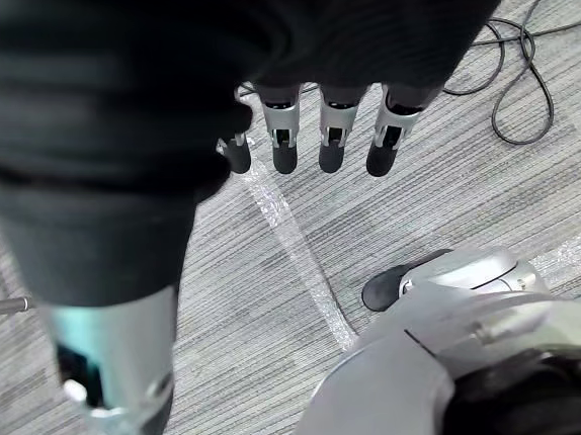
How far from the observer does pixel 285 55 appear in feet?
0.232

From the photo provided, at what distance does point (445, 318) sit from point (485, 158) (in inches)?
20.18

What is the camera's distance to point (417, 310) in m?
0.200

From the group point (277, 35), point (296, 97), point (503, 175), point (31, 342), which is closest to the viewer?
point (277, 35)

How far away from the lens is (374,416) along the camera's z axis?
108 millimetres

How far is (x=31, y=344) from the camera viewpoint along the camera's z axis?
2.537 feet

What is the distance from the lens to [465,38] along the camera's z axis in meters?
0.079

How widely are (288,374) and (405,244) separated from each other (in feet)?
1.170

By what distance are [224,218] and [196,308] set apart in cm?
21.6

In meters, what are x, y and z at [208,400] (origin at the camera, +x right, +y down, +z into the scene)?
(-0.183, 0.404, 0.659)

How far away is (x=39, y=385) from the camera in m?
0.754

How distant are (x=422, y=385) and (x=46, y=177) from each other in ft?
0.414

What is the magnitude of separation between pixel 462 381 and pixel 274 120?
134mm

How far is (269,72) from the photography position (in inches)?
2.88

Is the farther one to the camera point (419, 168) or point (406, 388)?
point (419, 168)

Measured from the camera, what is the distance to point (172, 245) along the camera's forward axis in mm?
61

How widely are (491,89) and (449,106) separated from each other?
73 mm

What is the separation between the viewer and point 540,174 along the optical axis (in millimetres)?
540

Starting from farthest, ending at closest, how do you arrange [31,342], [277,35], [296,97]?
[31,342]
[296,97]
[277,35]

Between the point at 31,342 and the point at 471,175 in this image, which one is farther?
the point at 31,342

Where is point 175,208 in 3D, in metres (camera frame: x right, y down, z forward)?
(-0.021, -0.002, 0.056)

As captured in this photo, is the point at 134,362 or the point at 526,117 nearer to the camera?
the point at 134,362

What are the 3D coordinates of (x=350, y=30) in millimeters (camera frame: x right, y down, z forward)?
(13, -42, 71)
